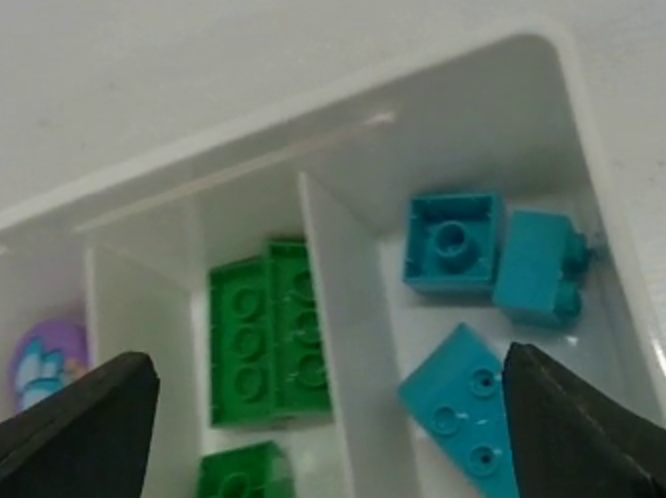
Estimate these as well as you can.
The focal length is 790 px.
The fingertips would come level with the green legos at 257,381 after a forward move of 7.8 cm.
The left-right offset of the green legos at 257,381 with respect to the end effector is 3.2 cm left.
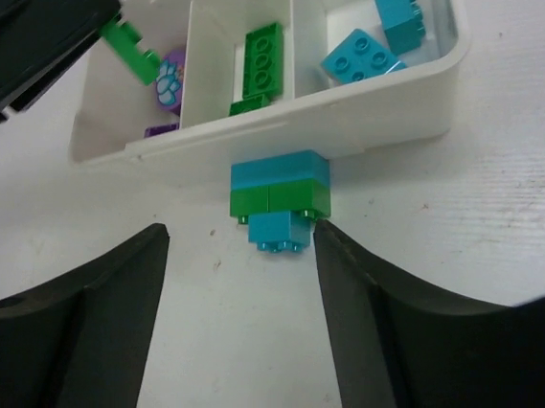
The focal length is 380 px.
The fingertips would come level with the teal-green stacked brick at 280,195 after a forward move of 7.1 cm.
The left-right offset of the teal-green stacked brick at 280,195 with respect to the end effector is 2.3 cm right.
